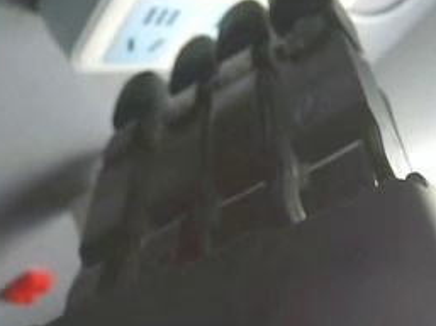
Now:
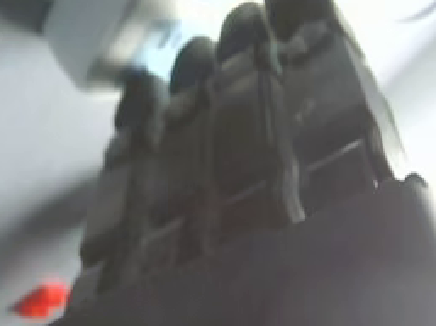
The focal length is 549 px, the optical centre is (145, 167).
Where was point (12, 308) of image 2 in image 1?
[2, 291]
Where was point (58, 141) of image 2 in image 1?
[48, 119]
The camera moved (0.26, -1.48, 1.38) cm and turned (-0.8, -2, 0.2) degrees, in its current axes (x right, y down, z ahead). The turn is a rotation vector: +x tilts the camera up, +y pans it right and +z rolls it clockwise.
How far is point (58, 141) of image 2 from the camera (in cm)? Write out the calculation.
Match in image 1: (48, 119)
Lens distortion: small
Without the rotation = (48, 119) rotated by (0.8, 2, -0.2) degrees = (67, 112)
Parallax in y = 112 - 141 = -29 px
Pixels from centre = 112 - 167 = -55 px
Depth = (focal length * move down - pixels from centre * move ahead) / parallax = (549 * (-1.48) - (-55) * 1.38) / (-29) = (-812.52 - (-75.9)) / (-29) = -736.62 / (-29) = 25.4 cm
